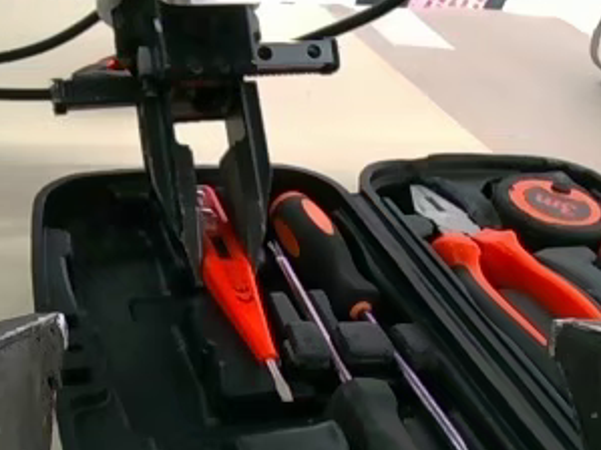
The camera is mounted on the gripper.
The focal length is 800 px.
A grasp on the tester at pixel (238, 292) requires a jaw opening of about 2 cm.
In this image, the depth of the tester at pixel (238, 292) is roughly 29 cm.
